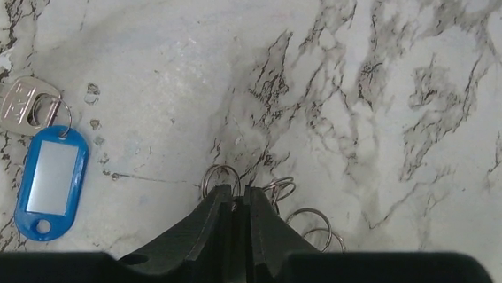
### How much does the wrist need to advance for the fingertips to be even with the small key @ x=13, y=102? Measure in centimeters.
2.7 cm

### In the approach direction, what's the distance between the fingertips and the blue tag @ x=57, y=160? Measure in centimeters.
0.9 cm

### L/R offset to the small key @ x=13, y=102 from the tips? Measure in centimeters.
Left 9.4 cm

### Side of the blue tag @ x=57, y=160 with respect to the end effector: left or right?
Left

